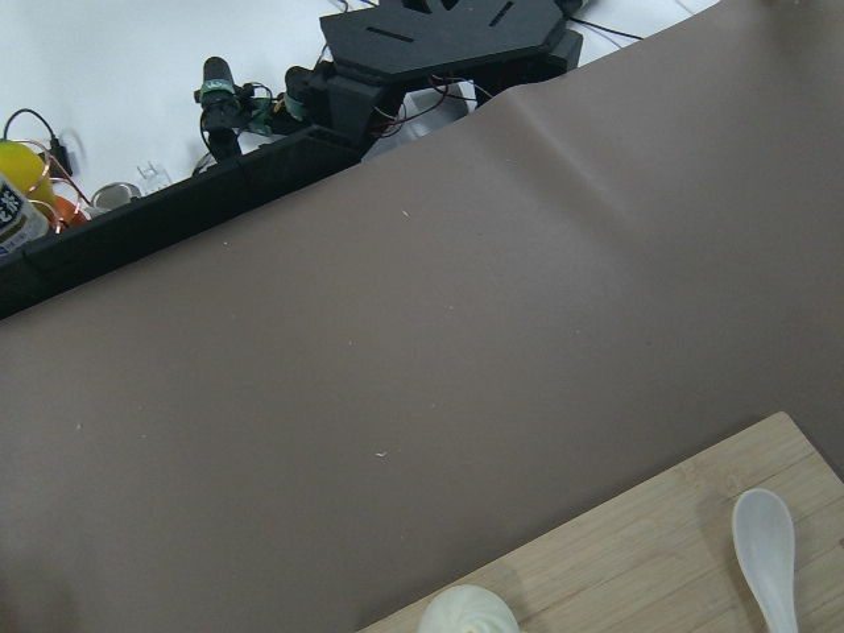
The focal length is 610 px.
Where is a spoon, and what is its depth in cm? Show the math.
Pixel: (762, 528)
Edges: (738, 561), (794, 559)
Span in pixels = sqrt((794 - 738)^2 + (561 - 559)^2) = 56 px
Real span: about 3.4 cm
Depth = focal length * real span / span in pixels = 610 * 3.4 / 56 = 37.0 cm
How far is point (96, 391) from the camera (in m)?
0.483
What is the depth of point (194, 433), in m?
0.460
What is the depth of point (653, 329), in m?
0.479
